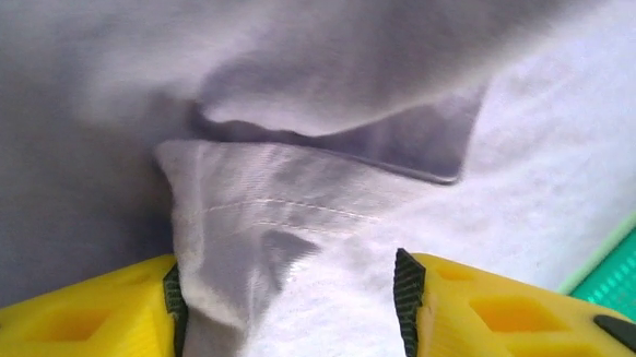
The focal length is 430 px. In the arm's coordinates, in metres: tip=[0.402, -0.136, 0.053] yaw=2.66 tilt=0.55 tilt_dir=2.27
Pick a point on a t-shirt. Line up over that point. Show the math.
T-shirt: at (265, 214)
Spot straight below the gripper: (247, 203)
Gap right in the image ≈ 0.005 m
Gap up in the image ≈ -0.007 m
Image right, in the arm's axes = (cos(yaw), sin(yaw)) = (cos(2.66), sin(2.66)) = (-0.886, 0.463)
Image up, in the arm's axes = (-sin(yaw), cos(yaw)) = (-0.463, -0.886)
Move = gap right × image right + gap up × image up = 0.005 × (-0.886, 0.463) + (-0.007) × (-0.463, -0.886) = (-0.001, 0.009) m
New position = tip + move = (0.402, -0.136) + (-0.001, 0.009) = (0.401, -0.127) m
Length of the move = √((-0.001)² + 0.009²) = 0.009 m
Lined up to begin with (within 0.02 m)? 0.009 < 0.02, so yes
